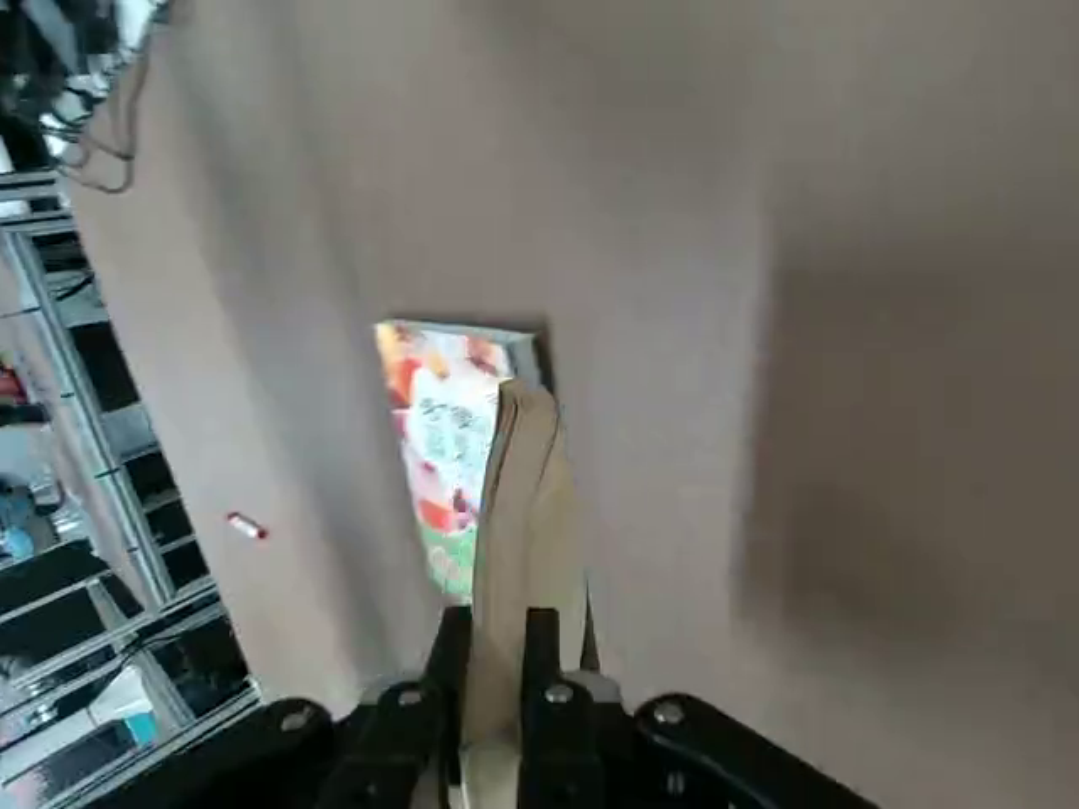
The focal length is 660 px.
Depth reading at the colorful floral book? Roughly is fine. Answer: 47 cm
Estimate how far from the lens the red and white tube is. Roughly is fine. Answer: 102 cm
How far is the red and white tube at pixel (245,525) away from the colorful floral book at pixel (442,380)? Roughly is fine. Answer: 71 cm
